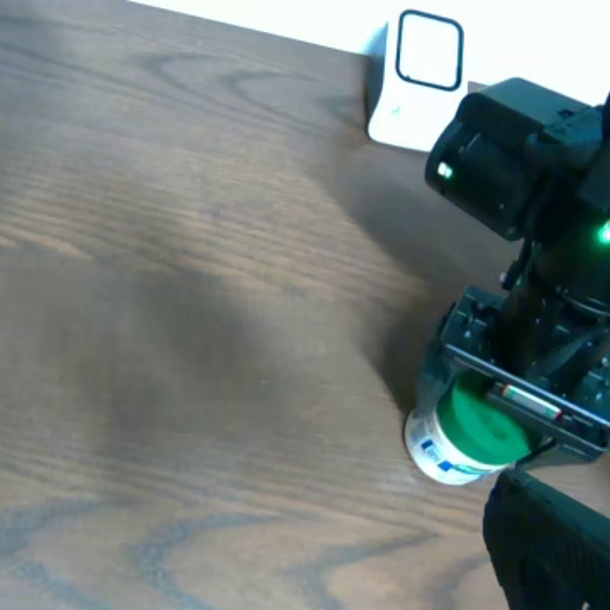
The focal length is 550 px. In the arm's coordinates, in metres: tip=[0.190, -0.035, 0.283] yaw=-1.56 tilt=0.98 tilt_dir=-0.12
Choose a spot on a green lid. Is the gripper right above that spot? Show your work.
Green lid: pixel (488, 438)
Going straight down, the gripper lands at: (128, 582)
Error right in the picture ≈ 0.215 m
Error up in the picture ≈ 0.083 m
Picture right, in the arm's axes = (cos(yaw), sin(yaw)) = (cos(-1.56), sin(-1.56)) = (0.011, -1.000)
Picture up, in the arm's axes = (-sin(yaw), cos(yaw)) = (1.000, 0.011)
Move = error right × picture right + error up × picture up = 0.215 × (0.011, -1.000) + 0.083 × (1.000, 0.011) = (0.085, -0.214) m
Goal = tip + move = (0.190, -0.035) + (0.085, -0.214) = (0.275, -0.249) m
Distance to move = √(0.085² + (-0.214)²) = 0.230 m
Lined up (within 0.02 m)? 0.230 ≥ 0.02, so no
